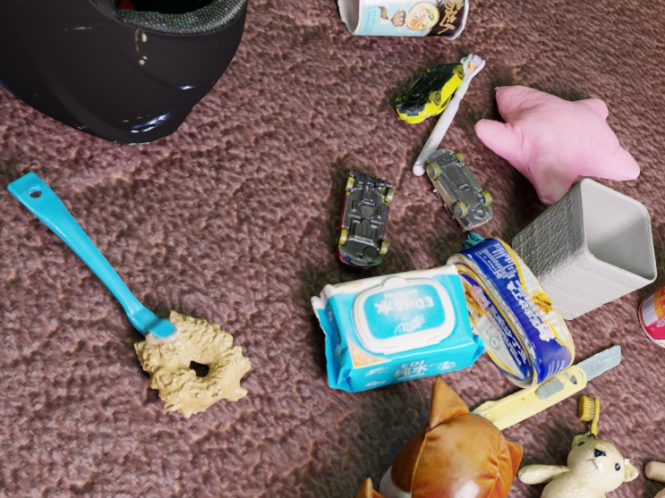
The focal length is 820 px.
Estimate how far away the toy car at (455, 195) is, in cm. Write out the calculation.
Opposite edges: (433, 151), (484, 224)
Real span across the line of sight ≈ 9.1 cm
Span in pixels = sqrt((484 - 433)^2 + (224 - 151)^2) = 89 px
Distance from the camera = focal length * real span / span in pixels = 820 * 9.1 / 89 = 83.8 cm
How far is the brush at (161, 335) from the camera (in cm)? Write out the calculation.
Opposite edges: (33, 173), (204, 410)
Real span across the line of sight ≈ 23.8 cm
Span in pixels = sqrt((204 - 33)^2 + (410 - 173)^2) = 292 px
Distance from the camera = focal length * real span / span in pixels = 820 * 23.8 / 292 = 66.8 cm
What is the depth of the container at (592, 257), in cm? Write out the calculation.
Opposite edges: (541, 286), (647, 209)
Real span across the line of sight ≈ 12.7 cm
Span in pixels = sqrt((647 - 541)^2 + (286 - 209)^2) = 131 px
Distance from the camera = focal length * real span / span in pixels = 820 * 12.7 / 131 = 79.5 cm
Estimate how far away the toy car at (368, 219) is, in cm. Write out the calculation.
Opposite edges: (370, 175), (358, 267)
Real span across the line of sight ≈ 8.9 cm
Span in pixels = sqrt((370 - 358)^2 + (267 - 175)^2) = 93 px
Distance from the camera = focal length * real span / span in pixels = 820 * 8.9 / 93 = 78.5 cm
